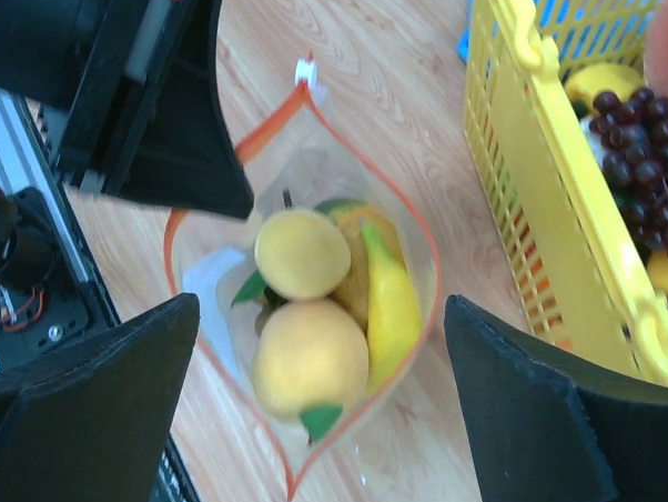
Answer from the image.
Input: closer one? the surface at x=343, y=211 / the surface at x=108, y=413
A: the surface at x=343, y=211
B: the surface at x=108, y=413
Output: B
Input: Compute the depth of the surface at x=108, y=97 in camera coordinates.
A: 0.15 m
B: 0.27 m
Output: A
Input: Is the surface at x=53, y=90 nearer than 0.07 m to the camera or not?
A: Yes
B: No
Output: B
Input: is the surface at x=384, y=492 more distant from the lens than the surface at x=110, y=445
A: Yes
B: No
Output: A
